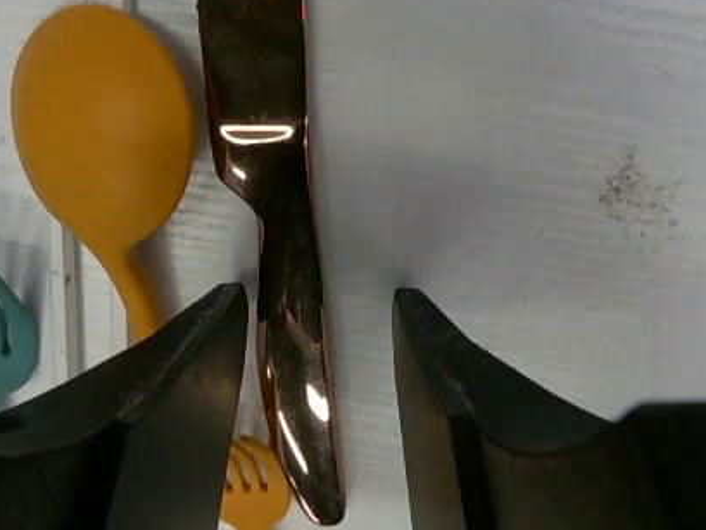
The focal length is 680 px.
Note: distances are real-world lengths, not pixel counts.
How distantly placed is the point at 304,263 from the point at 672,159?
0.076 metres

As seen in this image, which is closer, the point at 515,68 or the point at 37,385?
the point at 515,68

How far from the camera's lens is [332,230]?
143mm

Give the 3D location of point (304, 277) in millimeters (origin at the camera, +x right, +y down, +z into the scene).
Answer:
(-10, 2, 144)

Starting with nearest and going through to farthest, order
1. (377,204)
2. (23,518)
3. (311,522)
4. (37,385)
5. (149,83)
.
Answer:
(23,518) → (149,83) → (377,204) → (37,385) → (311,522)

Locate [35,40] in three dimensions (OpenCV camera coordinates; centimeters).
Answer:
(-5.8, -4.1, 11.8)

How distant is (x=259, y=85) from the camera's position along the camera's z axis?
123 mm

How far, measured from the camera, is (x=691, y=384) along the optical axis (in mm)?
160

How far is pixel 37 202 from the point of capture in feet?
0.464

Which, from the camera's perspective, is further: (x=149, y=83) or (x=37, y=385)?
(x=37, y=385)

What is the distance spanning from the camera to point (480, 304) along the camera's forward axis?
15.1 cm

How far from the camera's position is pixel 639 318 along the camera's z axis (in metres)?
0.151

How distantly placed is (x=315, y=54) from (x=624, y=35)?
56mm

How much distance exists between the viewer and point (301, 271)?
5.65 inches

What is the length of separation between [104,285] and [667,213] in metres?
0.122

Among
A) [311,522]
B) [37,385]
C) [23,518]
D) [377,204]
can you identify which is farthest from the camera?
[311,522]

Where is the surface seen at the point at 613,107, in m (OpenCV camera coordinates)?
(0.049, -0.030, 0.126)

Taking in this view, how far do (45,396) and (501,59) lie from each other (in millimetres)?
93

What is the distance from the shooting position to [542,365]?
0.523 ft

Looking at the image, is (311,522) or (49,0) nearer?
(49,0)

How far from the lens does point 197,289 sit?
15.2 cm

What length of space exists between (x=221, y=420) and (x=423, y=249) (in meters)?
0.054

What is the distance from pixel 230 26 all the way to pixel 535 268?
0.262ft
